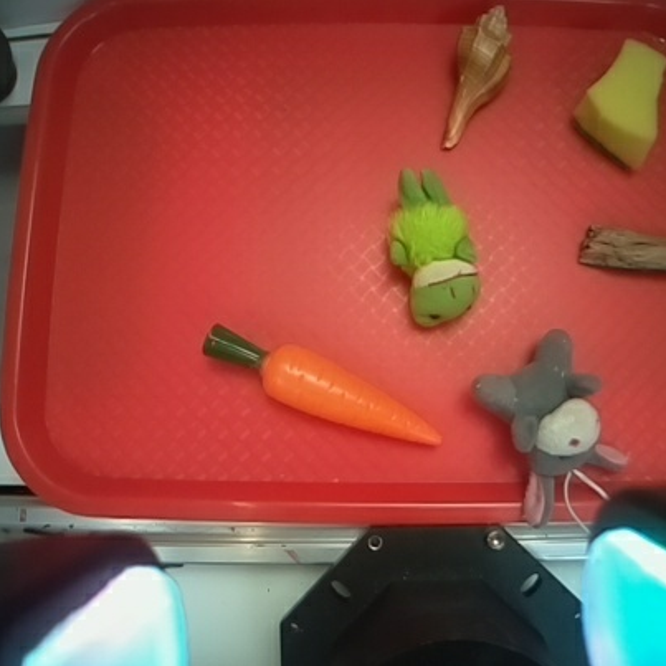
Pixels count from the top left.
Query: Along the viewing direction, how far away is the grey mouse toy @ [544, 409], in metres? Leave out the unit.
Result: 0.258
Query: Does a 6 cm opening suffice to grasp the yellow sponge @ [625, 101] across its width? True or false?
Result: True
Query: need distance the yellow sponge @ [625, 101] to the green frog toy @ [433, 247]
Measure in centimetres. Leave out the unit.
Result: 13.4
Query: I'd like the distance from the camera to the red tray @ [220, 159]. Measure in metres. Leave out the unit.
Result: 0.303
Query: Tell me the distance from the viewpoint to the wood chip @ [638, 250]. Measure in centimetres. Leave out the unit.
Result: 28.6
